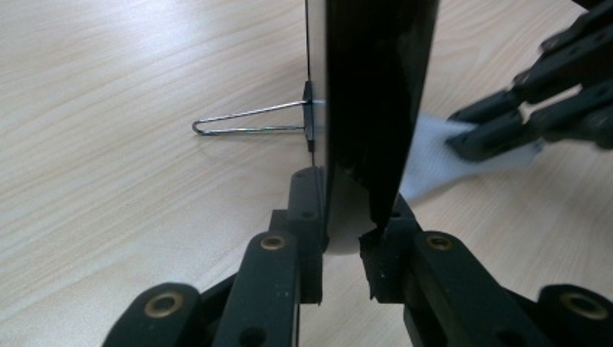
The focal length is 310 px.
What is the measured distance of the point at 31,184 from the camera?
16.7 cm

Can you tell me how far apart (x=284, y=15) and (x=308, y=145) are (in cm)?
13.6

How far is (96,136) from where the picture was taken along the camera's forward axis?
187 millimetres

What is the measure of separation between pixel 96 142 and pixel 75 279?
79mm

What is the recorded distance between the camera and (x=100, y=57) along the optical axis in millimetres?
215

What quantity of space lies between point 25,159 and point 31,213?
0.034 metres

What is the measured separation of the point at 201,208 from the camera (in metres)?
0.177

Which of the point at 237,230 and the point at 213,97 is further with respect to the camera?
the point at 213,97

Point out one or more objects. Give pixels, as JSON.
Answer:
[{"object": "wire stand", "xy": [249, 122]}]

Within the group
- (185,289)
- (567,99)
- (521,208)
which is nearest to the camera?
(185,289)

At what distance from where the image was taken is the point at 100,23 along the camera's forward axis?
0.229 metres

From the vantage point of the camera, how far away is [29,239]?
0.155m

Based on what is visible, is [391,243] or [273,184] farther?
[273,184]

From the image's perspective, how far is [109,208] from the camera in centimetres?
16.8

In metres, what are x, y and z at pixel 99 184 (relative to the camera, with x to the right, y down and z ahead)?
(-0.116, 0.006, 0.174)

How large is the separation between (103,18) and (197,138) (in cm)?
13.0

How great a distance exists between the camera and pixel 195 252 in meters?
0.165

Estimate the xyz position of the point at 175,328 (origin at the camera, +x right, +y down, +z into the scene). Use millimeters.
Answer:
(-22, 26, 52)
